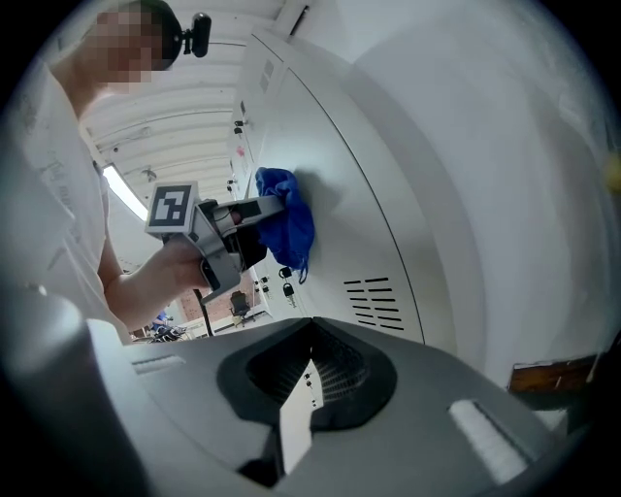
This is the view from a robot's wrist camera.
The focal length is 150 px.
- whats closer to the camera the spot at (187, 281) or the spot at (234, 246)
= spot at (187, 281)
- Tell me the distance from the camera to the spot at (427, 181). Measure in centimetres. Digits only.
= 7.6
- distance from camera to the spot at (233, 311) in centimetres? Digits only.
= 402.8
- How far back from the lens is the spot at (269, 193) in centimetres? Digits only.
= 19.6
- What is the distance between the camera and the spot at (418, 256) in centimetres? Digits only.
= 9.5
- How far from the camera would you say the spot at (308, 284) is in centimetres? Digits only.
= 26.8
